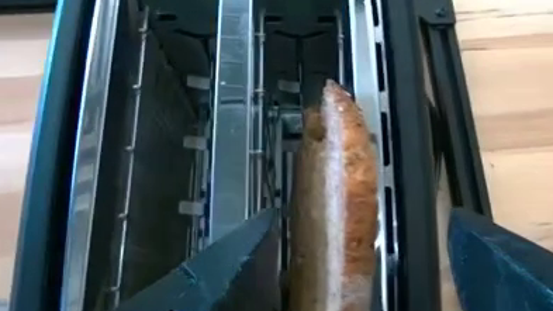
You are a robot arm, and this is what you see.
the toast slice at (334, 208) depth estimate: 5.6 inches
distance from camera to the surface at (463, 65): 13.7 inches
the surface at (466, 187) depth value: 11.9 inches
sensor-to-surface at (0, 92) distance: 14.1 inches
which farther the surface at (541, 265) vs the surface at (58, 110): the surface at (58, 110)
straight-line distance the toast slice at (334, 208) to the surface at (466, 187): 7.8 inches
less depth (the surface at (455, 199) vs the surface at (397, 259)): the surface at (397, 259)
